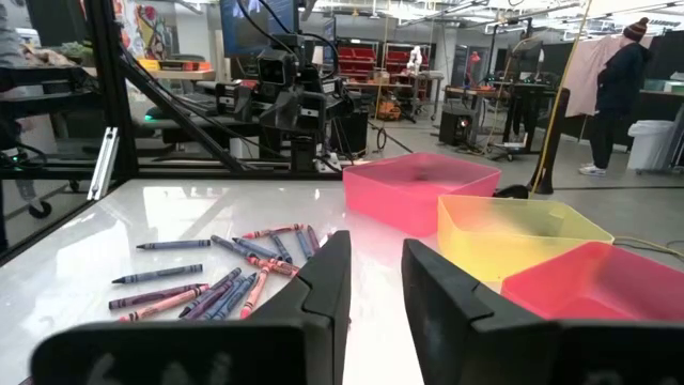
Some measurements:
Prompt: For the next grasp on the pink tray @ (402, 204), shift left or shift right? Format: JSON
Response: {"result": "right"}

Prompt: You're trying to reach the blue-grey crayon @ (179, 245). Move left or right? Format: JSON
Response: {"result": "left"}

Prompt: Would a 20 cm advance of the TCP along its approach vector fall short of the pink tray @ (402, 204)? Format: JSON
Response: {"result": true}

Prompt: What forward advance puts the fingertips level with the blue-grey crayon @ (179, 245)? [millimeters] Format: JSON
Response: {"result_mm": 296}

